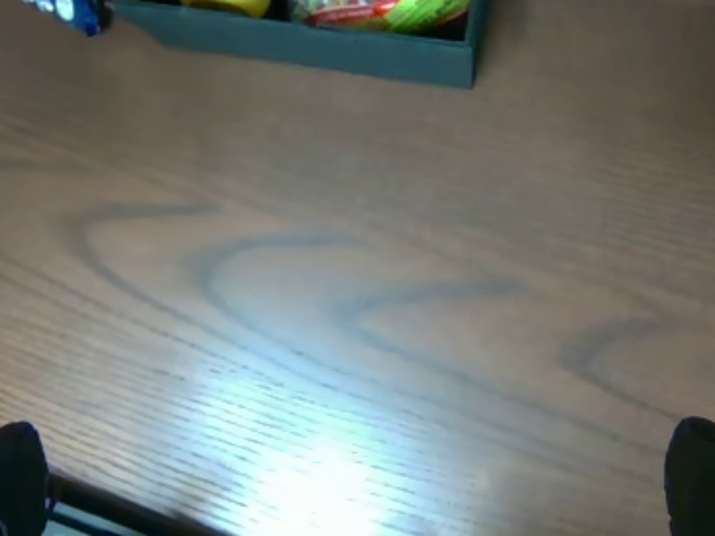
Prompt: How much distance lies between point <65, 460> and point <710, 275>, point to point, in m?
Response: Around 0.420 meters, point to point.

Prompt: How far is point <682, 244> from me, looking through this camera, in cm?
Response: Roughly 36.5 centimeters.

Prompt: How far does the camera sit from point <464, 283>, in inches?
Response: Roughly 15.2 inches from the viewpoint.

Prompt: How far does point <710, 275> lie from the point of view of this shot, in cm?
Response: Close to 36.3 centimeters.

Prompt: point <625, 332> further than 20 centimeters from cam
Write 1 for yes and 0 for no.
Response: 1

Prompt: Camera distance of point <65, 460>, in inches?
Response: Somewhere near 16.9 inches.

